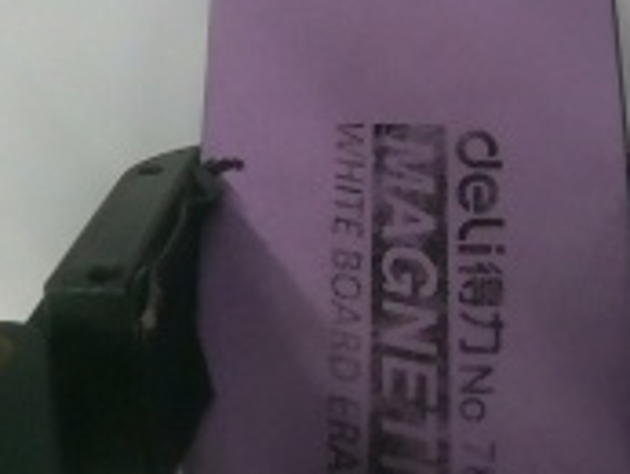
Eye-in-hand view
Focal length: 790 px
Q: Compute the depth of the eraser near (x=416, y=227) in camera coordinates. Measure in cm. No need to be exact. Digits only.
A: 8
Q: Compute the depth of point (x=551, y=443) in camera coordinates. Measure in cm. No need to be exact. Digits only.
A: 8
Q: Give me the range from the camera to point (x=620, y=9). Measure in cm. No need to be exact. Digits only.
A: 12
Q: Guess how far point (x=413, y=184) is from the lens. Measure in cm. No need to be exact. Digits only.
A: 8
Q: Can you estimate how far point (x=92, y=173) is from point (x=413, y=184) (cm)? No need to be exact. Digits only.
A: 6
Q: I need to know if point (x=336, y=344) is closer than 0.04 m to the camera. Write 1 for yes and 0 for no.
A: 0
